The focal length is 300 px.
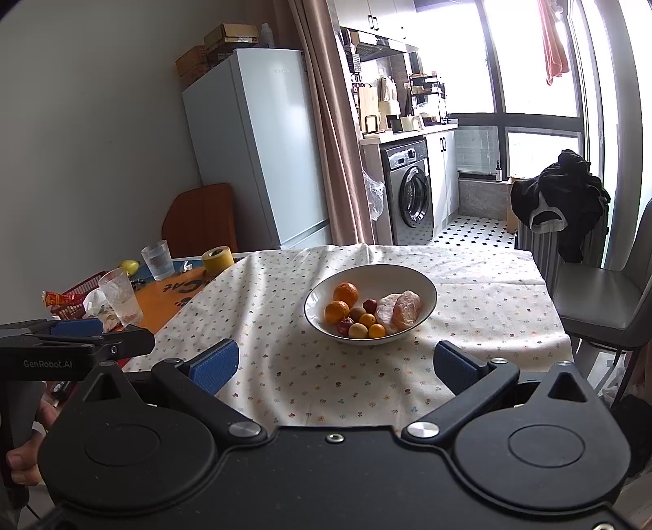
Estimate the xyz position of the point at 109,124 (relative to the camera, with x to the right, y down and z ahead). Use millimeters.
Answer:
(-1060, -682, 1016)

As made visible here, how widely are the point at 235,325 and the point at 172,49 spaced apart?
5.088 ft

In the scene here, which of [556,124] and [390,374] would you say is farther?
[556,124]

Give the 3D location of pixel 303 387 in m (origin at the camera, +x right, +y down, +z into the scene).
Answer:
(-0.040, 0.154, 0.375)

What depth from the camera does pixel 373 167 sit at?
69.36 inches

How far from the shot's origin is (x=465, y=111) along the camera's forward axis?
8.044 ft

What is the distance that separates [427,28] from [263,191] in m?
2.559

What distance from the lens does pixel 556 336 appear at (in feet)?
1.114

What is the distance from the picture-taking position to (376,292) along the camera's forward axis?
1.736 feet

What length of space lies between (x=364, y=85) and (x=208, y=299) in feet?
5.433

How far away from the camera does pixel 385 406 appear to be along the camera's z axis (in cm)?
32.5

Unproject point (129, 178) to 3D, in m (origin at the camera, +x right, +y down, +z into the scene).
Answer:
(-0.983, -0.434, 1.170)

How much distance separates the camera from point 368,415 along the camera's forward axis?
1.047 feet

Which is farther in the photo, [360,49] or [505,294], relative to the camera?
[360,49]

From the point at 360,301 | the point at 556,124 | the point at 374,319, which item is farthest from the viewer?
the point at 556,124

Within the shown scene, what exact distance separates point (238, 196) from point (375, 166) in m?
0.868

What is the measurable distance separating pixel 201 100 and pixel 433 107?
2160 millimetres

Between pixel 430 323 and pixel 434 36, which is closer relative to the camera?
pixel 430 323

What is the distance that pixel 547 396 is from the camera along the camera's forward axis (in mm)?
59

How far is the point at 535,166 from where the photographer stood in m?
2.246

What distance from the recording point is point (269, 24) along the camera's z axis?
120.1 centimetres

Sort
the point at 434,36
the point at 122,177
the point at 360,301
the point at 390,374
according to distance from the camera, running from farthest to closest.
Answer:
the point at 434,36 → the point at 122,177 → the point at 360,301 → the point at 390,374

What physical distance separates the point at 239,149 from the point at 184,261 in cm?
56.1
